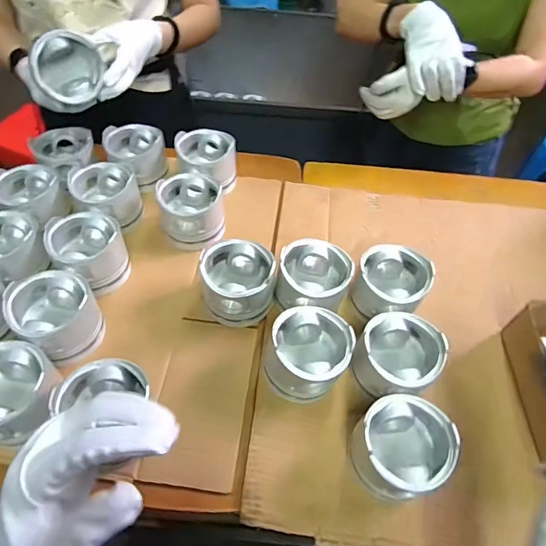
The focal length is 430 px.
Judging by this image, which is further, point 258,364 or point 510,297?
point 510,297

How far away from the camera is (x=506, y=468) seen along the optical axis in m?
0.539

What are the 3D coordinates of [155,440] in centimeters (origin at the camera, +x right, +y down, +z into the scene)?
(-6.9, 9.8, 25.5)

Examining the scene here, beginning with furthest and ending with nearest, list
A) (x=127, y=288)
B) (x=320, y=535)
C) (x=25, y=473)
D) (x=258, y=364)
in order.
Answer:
(x=127, y=288), (x=258, y=364), (x=320, y=535), (x=25, y=473)

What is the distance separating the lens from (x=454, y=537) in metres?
0.509

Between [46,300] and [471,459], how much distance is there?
605 mm

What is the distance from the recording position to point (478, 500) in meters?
0.526

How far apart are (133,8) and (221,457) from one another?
0.807 m

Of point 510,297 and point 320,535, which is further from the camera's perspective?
point 510,297

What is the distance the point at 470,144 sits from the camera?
1043mm

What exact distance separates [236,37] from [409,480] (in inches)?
77.95

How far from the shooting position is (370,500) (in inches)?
20.65

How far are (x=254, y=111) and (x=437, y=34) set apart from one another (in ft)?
2.608

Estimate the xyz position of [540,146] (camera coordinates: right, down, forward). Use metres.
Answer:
(1.081, -0.510, 1.749)

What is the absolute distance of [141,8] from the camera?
83.4 cm

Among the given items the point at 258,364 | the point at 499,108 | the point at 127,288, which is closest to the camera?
the point at 258,364

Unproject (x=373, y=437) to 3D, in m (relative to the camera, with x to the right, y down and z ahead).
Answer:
(0.122, 0.200, 0.532)

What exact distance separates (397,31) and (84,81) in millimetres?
572

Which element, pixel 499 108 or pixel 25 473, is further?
pixel 499 108

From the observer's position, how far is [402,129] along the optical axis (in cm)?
103.1

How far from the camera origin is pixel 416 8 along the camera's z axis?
763 millimetres

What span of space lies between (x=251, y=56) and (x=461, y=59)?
58.30 inches

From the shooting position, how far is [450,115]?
0.986 m
